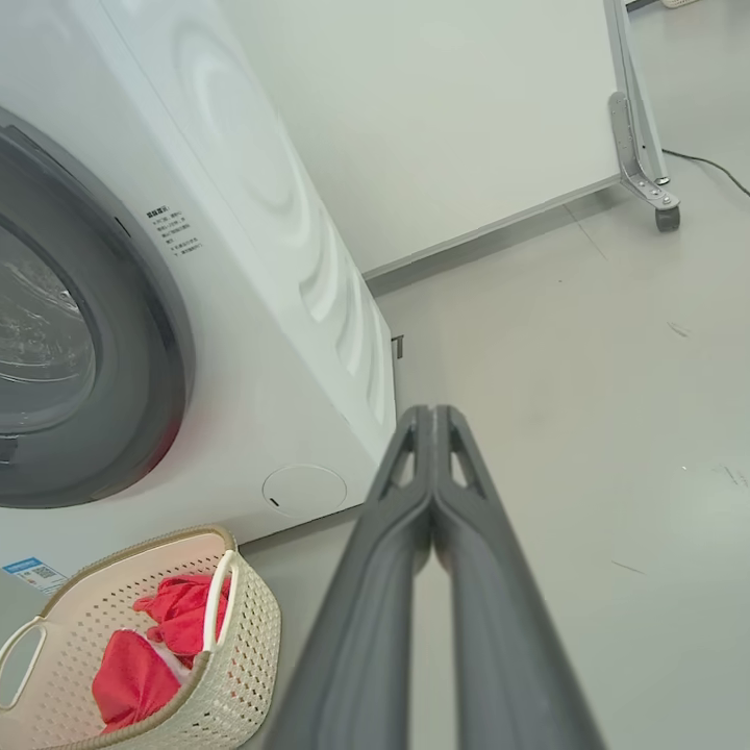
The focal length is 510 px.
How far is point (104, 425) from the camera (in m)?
0.52
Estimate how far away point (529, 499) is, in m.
0.63
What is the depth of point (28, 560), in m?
0.73
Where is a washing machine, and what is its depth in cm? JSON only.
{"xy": [52, 340], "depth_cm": 54.4}
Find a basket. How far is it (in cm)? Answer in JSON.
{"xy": [215, 711], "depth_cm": 47.6}
